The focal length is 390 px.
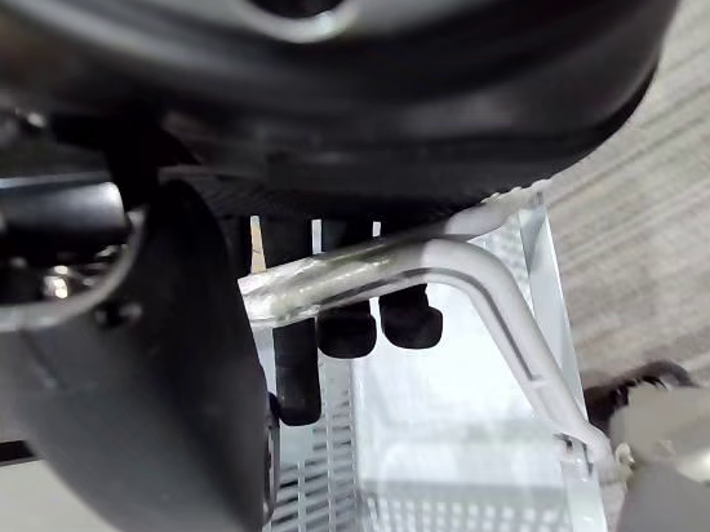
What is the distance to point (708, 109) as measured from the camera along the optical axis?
55.9cm

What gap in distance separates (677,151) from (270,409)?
70.9 cm

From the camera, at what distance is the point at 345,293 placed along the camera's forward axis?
0.316 feet

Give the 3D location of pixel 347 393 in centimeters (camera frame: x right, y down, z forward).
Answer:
(-0.9, 15.6, 47.1)

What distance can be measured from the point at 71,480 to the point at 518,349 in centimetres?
9.7

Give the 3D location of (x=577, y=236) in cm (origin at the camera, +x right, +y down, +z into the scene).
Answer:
(35.5, -4.6, 62.7)

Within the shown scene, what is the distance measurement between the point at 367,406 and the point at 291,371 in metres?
0.37

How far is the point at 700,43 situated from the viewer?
0.57 meters

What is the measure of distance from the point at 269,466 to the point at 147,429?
0.04m

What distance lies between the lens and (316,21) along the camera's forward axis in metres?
0.04

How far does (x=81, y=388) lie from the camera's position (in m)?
0.04

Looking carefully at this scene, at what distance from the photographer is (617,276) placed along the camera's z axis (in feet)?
1.94

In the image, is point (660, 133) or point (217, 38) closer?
point (217, 38)

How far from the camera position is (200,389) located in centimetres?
5.3

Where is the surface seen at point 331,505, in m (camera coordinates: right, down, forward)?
(-0.025, 0.245, 0.391)

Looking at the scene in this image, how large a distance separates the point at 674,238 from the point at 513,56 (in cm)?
67.7

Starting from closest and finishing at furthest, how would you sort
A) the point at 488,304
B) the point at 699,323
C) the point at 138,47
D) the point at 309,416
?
1. the point at 138,47
2. the point at 488,304
3. the point at 309,416
4. the point at 699,323

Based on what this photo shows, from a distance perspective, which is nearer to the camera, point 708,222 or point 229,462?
point 229,462

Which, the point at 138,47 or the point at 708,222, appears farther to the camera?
the point at 708,222

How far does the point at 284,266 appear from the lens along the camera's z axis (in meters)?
0.10

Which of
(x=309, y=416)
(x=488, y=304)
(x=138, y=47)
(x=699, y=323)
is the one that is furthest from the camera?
(x=699, y=323)

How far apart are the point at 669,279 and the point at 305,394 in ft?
2.10

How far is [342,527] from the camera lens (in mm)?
393
